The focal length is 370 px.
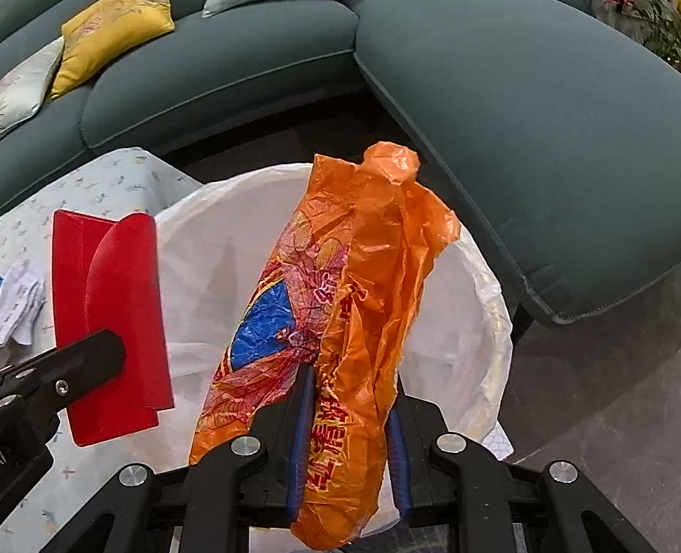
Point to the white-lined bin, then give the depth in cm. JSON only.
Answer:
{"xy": [488, 313], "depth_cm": 19.4}

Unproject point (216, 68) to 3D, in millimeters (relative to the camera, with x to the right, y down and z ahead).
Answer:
(-274, -462, 697)

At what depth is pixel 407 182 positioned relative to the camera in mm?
102

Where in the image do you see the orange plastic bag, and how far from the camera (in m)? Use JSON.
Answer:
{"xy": [344, 337], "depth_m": 0.108}

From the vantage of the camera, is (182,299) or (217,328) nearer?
(182,299)

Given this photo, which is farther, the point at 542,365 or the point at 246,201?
the point at 542,365

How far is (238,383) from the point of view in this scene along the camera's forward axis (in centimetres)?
13.0

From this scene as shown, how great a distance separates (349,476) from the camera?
0.299 feet

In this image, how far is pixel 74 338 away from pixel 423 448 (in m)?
0.132

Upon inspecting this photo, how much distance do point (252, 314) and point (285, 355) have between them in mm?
23

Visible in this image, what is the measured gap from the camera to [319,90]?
2.740ft

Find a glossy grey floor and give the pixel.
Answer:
(674, 450)

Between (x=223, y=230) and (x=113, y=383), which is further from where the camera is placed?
(x=223, y=230)

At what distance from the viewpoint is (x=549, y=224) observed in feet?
1.177

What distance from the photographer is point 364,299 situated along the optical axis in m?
0.108

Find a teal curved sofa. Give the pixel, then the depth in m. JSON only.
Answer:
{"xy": [524, 79], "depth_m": 0.446}

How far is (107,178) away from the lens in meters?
0.365

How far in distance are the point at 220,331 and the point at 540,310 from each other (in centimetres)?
34.0

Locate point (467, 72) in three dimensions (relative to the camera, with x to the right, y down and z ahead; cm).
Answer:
(19.0, -30.7, 47.4)

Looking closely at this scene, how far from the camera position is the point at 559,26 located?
55.0cm

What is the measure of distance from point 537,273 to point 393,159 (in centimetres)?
33.3
